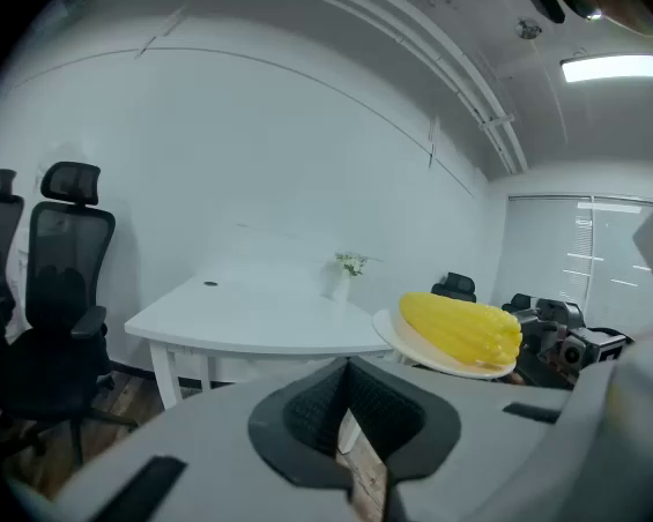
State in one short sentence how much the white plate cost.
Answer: The photo doesn't show what the plate cost, so I can't tell.
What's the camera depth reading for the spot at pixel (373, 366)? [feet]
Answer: 0.3 feet.
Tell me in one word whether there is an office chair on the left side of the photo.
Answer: Yes
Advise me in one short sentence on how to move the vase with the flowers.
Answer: Grip it gently around its body and keep it upright so that it doesn't tip or spill.
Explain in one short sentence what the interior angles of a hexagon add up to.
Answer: The interior angles of a hexagon add up to 720 degrees.
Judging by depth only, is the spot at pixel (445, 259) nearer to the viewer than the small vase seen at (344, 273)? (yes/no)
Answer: No.
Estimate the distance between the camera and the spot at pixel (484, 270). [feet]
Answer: 6.1 feet.
